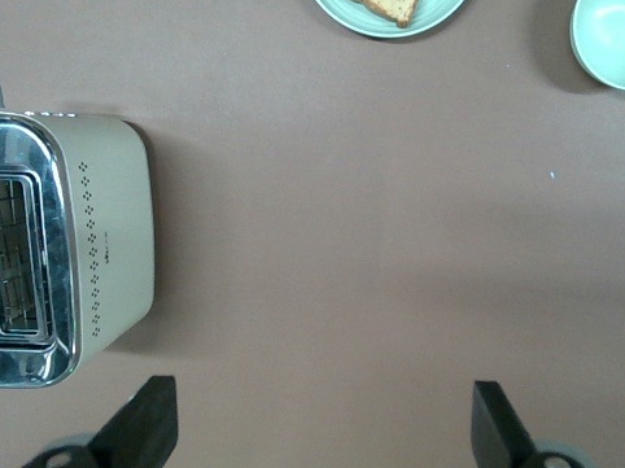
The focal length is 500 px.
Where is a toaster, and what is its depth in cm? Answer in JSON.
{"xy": [55, 186], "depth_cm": 42.4}
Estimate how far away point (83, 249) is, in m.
0.454
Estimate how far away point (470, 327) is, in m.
0.609
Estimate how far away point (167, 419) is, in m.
0.146
